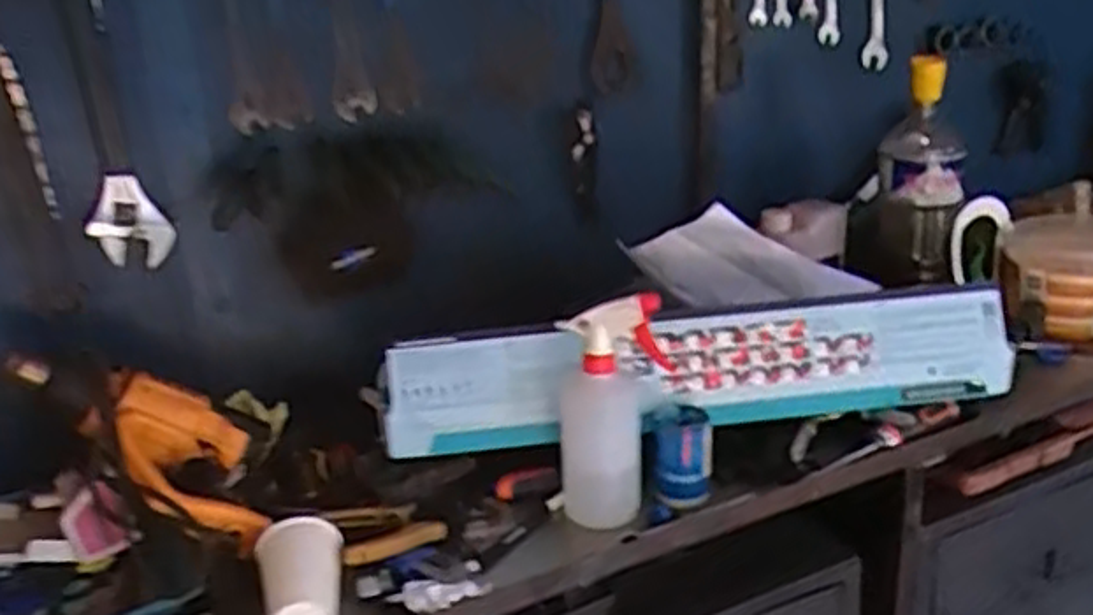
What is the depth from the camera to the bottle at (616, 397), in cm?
95.5
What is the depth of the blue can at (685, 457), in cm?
97.6
